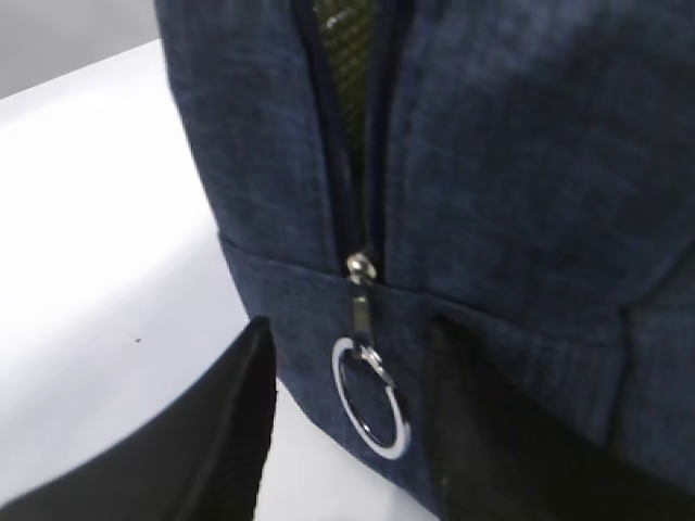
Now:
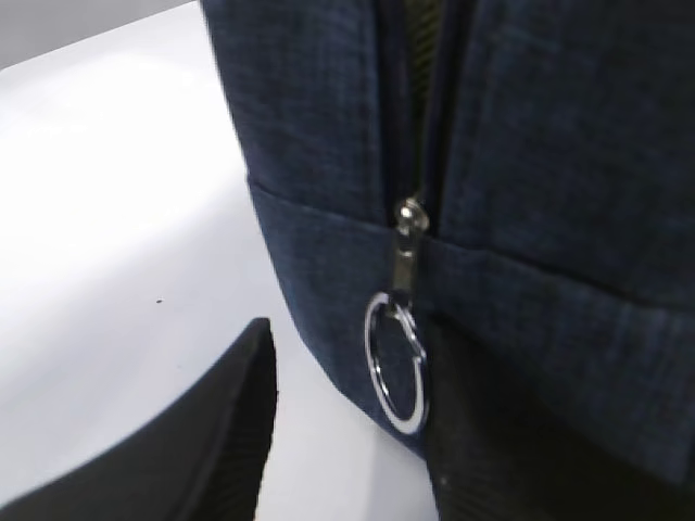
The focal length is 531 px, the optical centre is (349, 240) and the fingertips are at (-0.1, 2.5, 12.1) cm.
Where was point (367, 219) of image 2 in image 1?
[324, 270]
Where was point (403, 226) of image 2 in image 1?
[354, 276]
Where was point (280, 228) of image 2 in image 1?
[249, 278]
